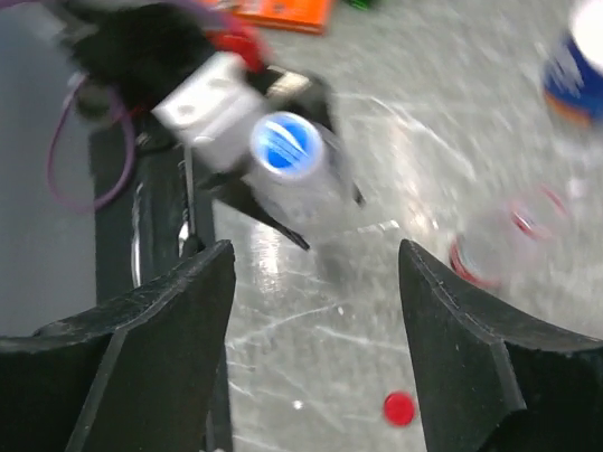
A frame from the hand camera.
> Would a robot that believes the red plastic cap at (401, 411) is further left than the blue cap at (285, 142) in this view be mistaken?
yes
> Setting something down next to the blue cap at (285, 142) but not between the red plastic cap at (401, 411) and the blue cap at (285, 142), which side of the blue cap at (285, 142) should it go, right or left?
left
